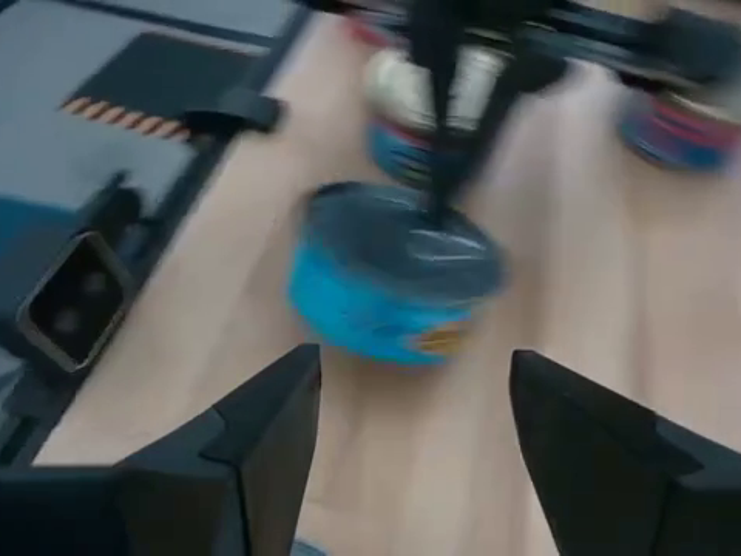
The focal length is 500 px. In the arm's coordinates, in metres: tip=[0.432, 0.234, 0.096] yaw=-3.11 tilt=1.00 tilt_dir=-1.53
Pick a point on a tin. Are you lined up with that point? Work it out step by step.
Tin: pixel (395, 286)
Going straight down, the gripper lands at: (404, 484)
Error right in the image ~ -0.003 m
Error up in the image ~ 0.056 m
Image right, in the arm's axes = (cos(yaw), sin(yaw)) = (cos(-3.11), sin(-3.11)) = (-1.000, -0.032)
Image up, in the arm's axes = (-sin(yaw), cos(yaw)) = (0.032, -1.000)
Move = error right * image right + error up * image up = -0.003 * (-1.000, -0.032) + 0.056 * (0.032, -1.000) = (0.005, -0.056) m
Goal = tip + move = (0.432, 0.234) + (0.005, -0.056) = (0.437, 0.178) m
Length of the move = sqrt(0.005**2 + (-0.056)**2) = 0.056 m
Lined up (within 0.02 m)? 0.056 >= 0.02, so no
